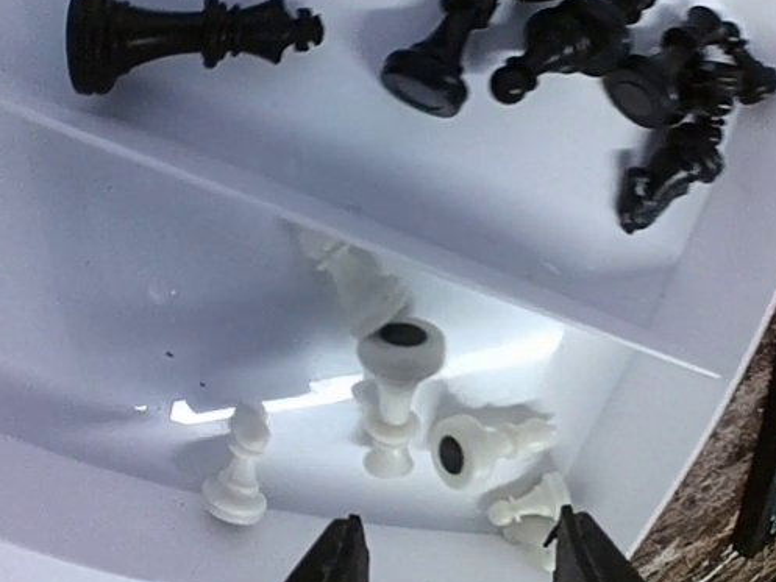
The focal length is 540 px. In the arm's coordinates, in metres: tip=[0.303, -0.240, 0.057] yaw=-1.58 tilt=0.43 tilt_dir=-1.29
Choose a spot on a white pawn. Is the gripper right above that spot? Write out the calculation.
White pawn: at (234, 500)
Where the gripper would land: (406, 449)
Gap right in the picture ~ -0.042 m
Gap up in the picture ~ -0.002 m
Picture right, in the arm's axes = (cos(yaw), sin(yaw)) = (cos(-1.58), sin(-1.58)) = (-0.009, -1.000)
Picture up, in the arm's axes = (-sin(yaw), cos(yaw)) = (1.000, -0.009)
Move = gap right * picture right + gap up * picture up = -0.042 * (-0.009, -1.000) + (-0.002) * (1.000, -0.009) = (-0.002, 0.042) m
Target = tip + move = (0.303, -0.240) + (-0.002, 0.042) = (0.301, -0.198) m
Distance to move = sqrt((-0.002)**2 + 0.042**2) = 0.042 m
Lined up (within 0.02 m)? 0.042 >= 0.02, so no
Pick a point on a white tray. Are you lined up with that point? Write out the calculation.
White tray: at (103, 266)
Where the gripper would land: (406, 449)
Gap right in the picture ~ -0.059 m
Gap up in the picture ~ 0.051 m
Picture right, in the arm's axes = (cos(yaw), sin(yaw)) = (cos(-1.58), sin(-1.58)) = (-0.009, -1.000)
Picture up, in the arm's axes = (-sin(yaw), cos(yaw)) = (1.000, -0.009)
Move = gap right * picture right + gap up * picture up = -0.059 * (-0.009, -1.000) + 0.051 * (1.000, -0.009) = (0.052, 0.059) m
Target = tip + move = (0.303, -0.240) + (0.052, 0.059) = (0.355, -0.181) m
Distance to move = sqrt(0.052**2 + 0.059**2) = 0.079 m
Lined up (within 0.02 m)? 0.079 >= 0.02, so no
